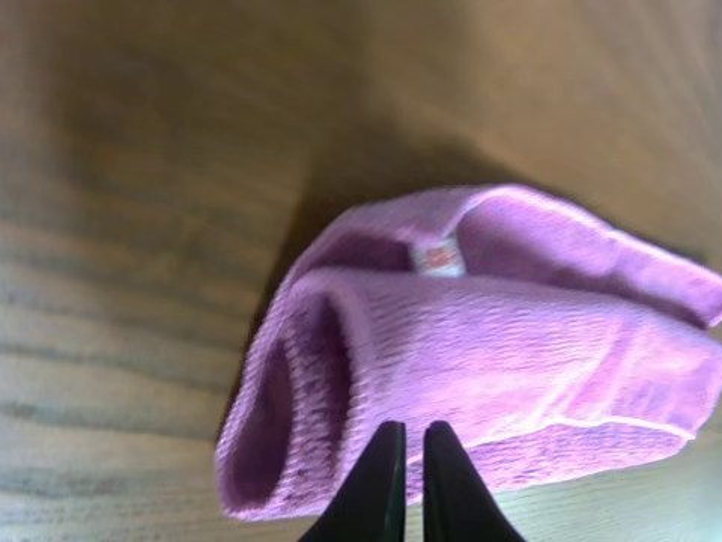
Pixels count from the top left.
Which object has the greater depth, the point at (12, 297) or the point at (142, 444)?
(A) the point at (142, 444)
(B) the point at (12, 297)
A
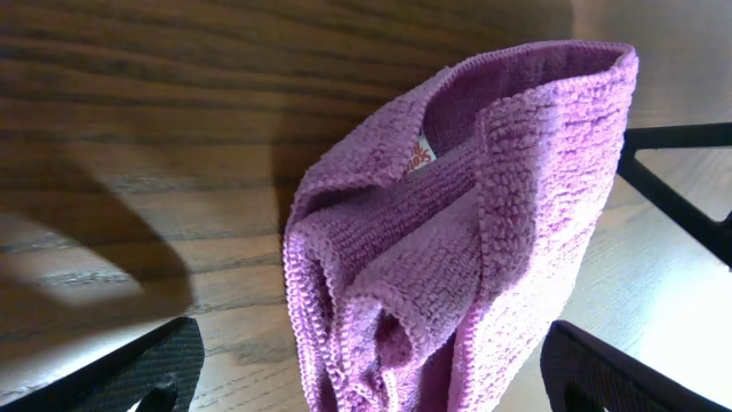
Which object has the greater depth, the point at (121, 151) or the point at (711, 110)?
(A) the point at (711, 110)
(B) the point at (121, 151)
A
